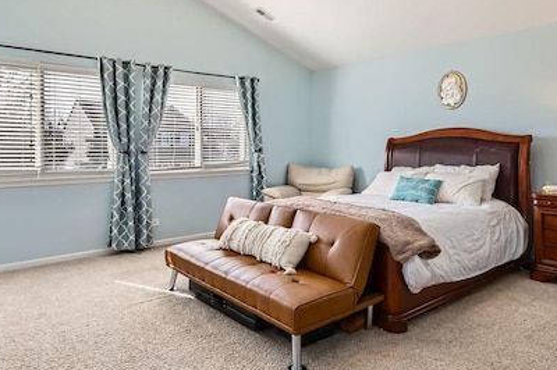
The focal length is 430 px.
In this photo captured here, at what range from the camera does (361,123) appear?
611 cm

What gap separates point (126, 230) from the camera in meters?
4.92

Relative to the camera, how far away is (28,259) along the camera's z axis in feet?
14.5

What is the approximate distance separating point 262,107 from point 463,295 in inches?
148

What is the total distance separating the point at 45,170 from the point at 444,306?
4.06m

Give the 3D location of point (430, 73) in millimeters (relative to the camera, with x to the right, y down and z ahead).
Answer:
(1889, -1398, 5245)

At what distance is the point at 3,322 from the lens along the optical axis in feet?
10.2

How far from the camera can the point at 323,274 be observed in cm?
289

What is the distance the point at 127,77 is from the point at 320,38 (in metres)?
2.57

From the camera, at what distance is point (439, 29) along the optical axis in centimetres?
482

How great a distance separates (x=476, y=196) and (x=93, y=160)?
406 centimetres

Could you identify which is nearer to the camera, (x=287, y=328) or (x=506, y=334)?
(x=287, y=328)

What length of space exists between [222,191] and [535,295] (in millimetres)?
3779

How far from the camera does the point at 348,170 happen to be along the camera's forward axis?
605cm

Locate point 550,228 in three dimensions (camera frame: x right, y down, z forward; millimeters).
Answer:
(2454, 386, 3926)

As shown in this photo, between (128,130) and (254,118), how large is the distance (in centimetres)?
183

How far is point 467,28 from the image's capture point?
4.66m

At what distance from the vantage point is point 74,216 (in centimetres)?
470

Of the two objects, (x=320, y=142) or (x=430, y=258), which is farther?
(x=320, y=142)

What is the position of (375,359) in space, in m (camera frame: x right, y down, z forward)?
(0.56, 1.01, 2.56)

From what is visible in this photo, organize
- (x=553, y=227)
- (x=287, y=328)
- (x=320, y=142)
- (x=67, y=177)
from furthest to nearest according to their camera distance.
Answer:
(x=320, y=142), (x=67, y=177), (x=553, y=227), (x=287, y=328)

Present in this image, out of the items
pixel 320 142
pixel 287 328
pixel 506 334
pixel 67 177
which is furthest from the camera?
pixel 320 142

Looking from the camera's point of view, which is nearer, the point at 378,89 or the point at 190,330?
the point at 190,330
